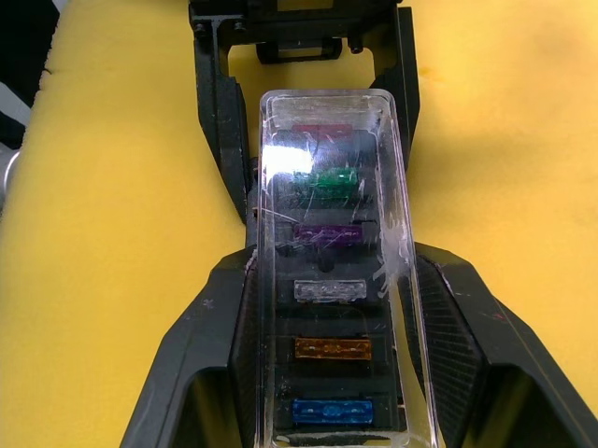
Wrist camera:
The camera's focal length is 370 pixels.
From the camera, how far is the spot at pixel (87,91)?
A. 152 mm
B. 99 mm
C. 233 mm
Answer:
A. 152 mm
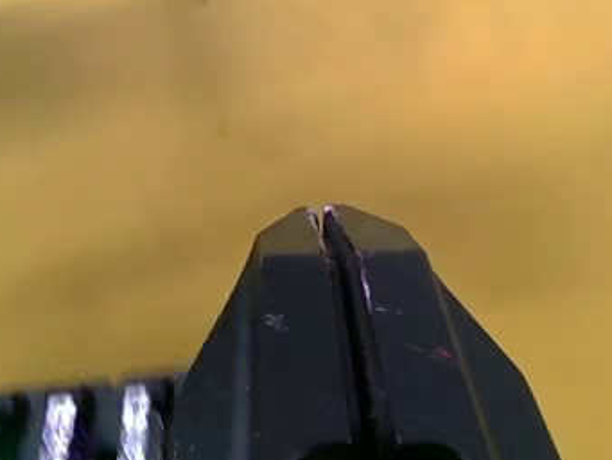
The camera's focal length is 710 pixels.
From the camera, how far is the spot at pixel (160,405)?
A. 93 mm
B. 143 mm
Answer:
B. 143 mm
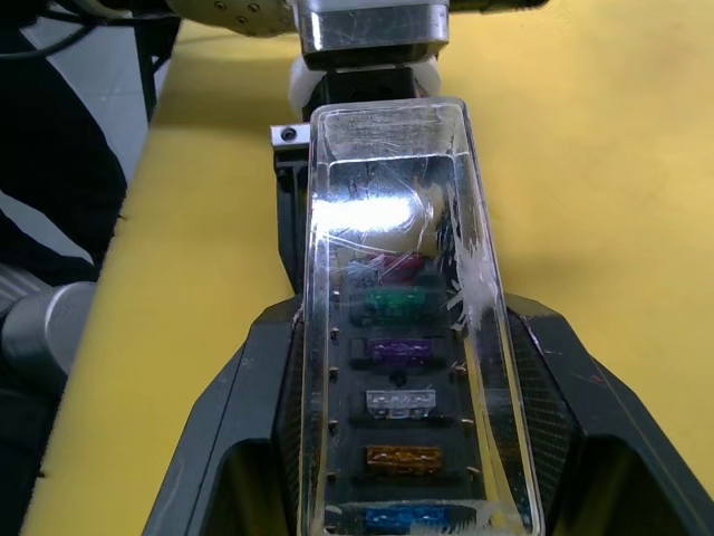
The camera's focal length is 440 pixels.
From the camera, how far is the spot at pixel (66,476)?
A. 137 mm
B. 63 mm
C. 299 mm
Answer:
A. 137 mm
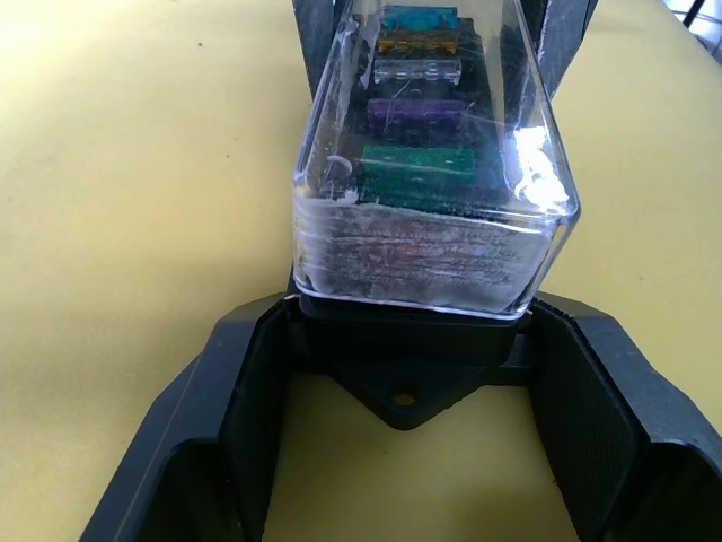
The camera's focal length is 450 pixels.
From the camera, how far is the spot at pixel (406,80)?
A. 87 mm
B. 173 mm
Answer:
A. 87 mm
